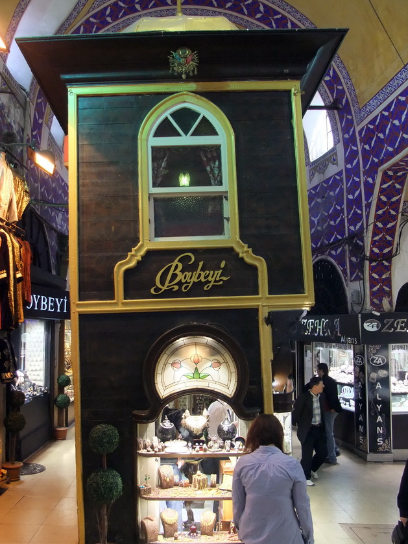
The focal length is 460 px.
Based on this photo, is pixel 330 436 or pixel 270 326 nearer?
pixel 270 326

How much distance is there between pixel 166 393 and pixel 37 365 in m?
6.77

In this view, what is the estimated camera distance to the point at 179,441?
17.1 feet

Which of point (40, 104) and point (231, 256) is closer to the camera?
point (231, 256)

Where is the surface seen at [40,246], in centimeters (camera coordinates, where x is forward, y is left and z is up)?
(1061, 376, 59)

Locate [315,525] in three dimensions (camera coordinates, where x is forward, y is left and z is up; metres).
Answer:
(6.16, -1.50, -3.41)

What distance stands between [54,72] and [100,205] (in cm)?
175

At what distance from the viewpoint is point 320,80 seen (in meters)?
6.22

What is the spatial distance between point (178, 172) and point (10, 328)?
377 cm

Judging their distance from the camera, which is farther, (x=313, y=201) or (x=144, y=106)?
(x=313, y=201)

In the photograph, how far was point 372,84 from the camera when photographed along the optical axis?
914 centimetres

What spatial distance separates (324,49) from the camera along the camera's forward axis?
5.70 m

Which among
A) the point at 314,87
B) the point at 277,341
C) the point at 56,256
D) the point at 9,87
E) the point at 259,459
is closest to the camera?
the point at 259,459

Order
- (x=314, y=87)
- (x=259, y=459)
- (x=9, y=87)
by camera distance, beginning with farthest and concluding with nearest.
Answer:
(x=9, y=87) → (x=314, y=87) → (x=259, y=459)

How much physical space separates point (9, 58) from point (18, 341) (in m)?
5.49

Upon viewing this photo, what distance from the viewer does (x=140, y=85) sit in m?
5.62

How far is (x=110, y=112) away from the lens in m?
5.59

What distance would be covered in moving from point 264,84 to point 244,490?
14.8 ft

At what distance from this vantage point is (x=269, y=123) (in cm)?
569

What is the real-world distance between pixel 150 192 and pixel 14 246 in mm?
2990

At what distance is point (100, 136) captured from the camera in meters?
5.54

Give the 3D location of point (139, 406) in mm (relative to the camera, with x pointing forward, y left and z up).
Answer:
(5074, 713, -1488)

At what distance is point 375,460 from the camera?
9.15 meters
